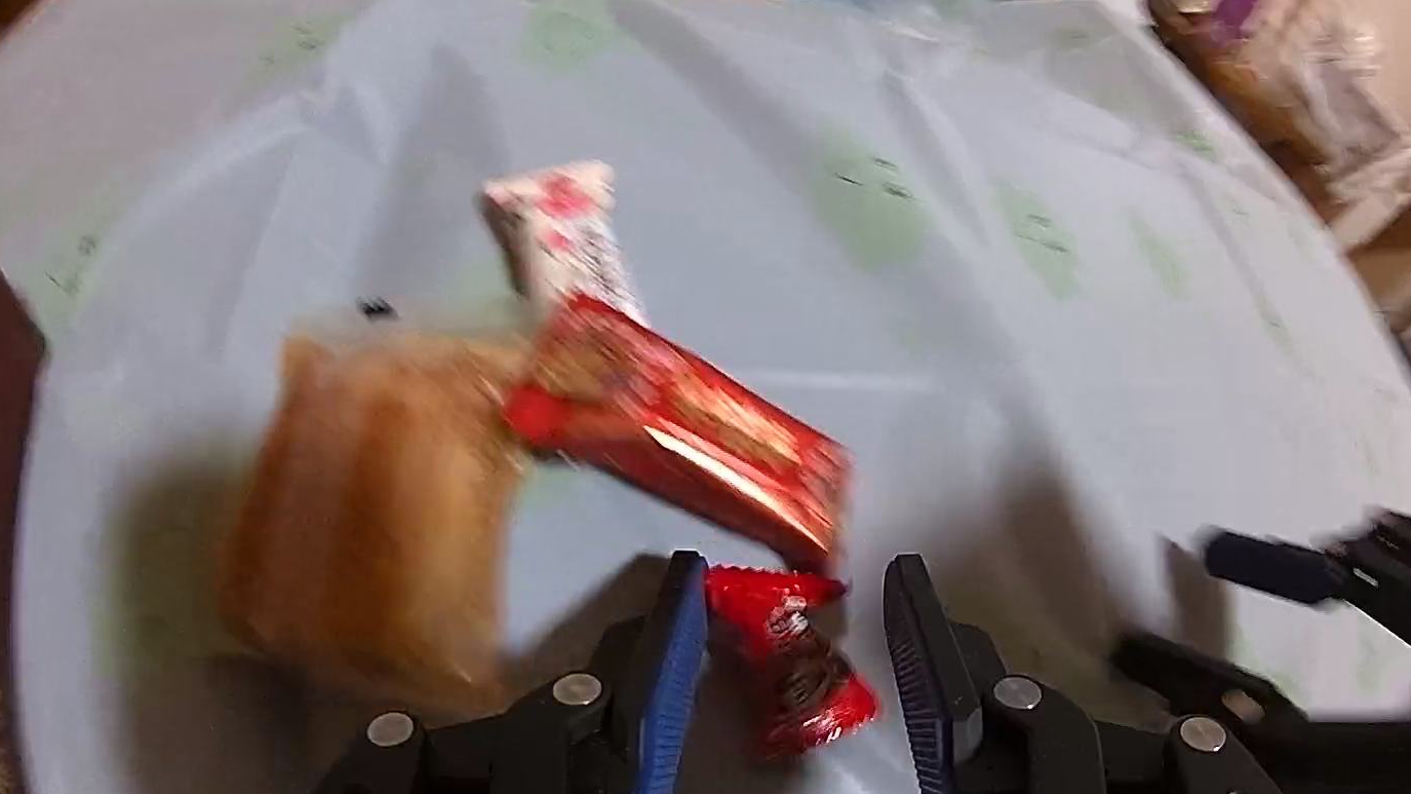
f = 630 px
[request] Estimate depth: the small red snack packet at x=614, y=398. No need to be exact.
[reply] 12 centimetres
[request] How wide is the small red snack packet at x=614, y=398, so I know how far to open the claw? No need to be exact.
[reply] 3 centimetres
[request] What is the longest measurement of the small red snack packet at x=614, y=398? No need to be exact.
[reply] 7 centimetres
